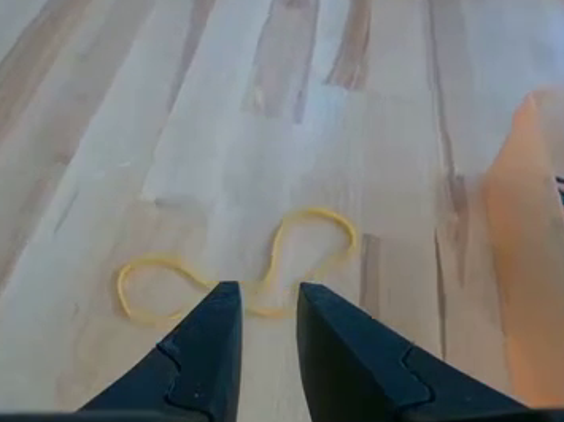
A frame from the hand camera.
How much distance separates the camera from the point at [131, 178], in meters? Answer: Maybe 0.296 m.
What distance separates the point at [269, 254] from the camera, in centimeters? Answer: The point at [269, 254] sits about 28.4 cm away.
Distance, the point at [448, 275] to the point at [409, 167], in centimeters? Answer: Roughly 8.1 cm.
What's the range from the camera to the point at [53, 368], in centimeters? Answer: I'd say 22.2 cm.
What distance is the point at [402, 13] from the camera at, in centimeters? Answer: The point at [402, 13] sits about 46.7 cm away.
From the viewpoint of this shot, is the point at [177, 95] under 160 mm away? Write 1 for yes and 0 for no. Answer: 0
